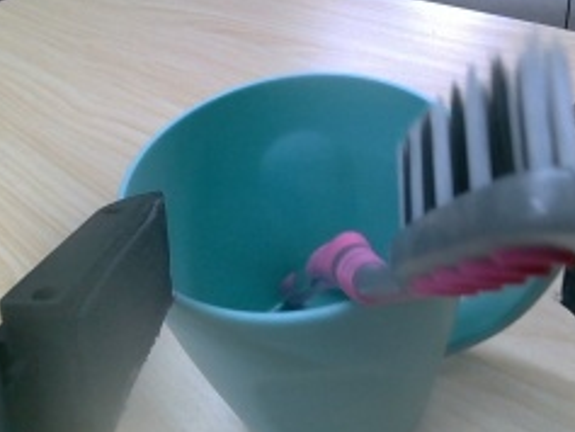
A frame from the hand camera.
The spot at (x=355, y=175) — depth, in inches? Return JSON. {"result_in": 6.9}
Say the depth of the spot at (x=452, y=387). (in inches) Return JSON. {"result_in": 7.3}
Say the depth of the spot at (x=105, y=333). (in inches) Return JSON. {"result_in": 2.8}
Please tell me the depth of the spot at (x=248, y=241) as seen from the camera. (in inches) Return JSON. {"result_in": 7.2}
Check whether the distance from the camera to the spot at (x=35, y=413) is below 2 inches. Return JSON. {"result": false}
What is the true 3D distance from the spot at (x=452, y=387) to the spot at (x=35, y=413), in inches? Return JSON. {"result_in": 6.0}
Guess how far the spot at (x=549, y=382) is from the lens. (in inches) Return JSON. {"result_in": 7.1}
